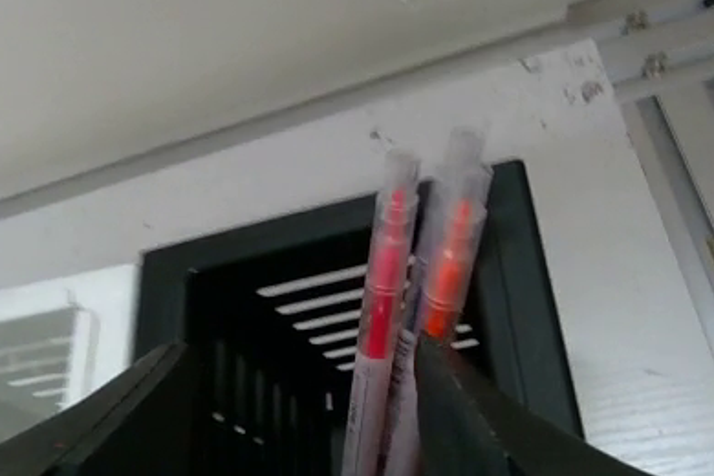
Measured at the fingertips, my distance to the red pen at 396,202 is 4 centimeters.
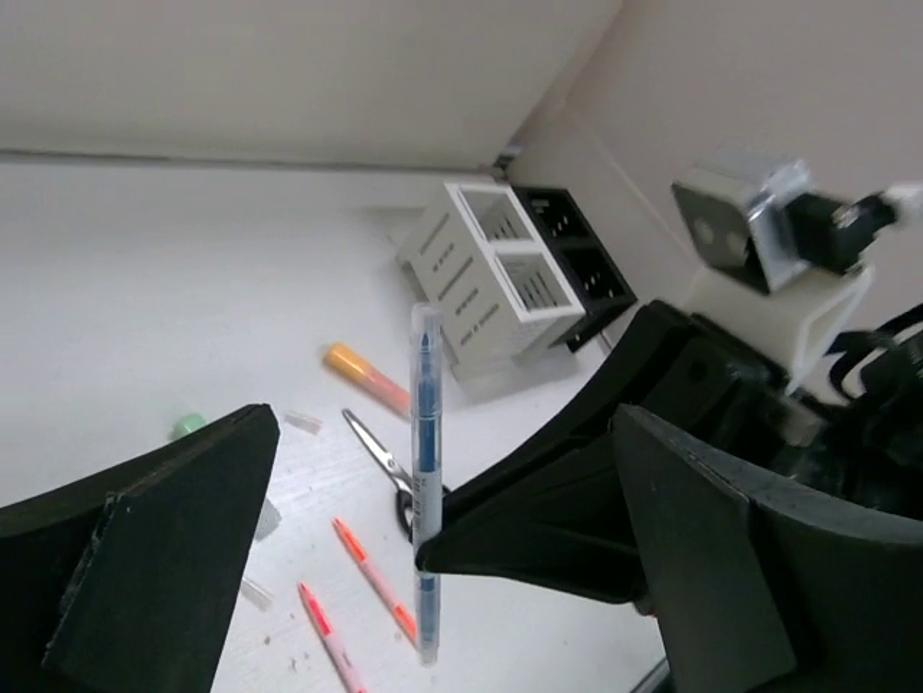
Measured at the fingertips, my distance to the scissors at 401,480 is 42 centimeters.
